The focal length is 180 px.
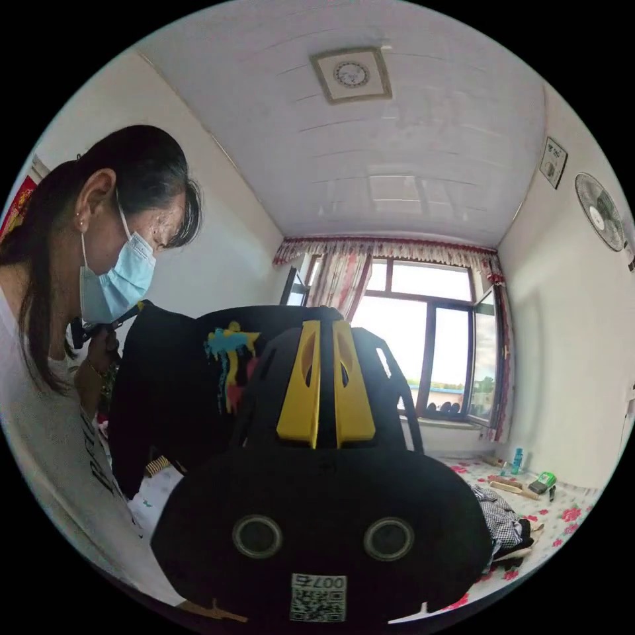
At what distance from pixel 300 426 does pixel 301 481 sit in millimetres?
22

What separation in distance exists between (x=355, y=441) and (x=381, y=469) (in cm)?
1.6

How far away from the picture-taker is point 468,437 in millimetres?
1531

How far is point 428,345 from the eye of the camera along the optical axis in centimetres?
217.4

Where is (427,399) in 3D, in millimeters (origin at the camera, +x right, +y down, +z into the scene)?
(1357, 952, 1978)

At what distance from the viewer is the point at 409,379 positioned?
211.2 centimetres

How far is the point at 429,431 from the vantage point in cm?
175.6

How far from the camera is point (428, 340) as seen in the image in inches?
86.30

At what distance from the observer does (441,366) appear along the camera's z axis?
2.06 meters

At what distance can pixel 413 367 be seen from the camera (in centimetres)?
215.8

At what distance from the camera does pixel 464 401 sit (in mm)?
1811

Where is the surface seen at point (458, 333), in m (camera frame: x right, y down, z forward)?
(1.888, 0.135, 2.107)

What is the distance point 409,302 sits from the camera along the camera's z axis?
7.903ft

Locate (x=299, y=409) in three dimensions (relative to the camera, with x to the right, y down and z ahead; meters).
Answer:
(-0.008, 0.033, 0.067)
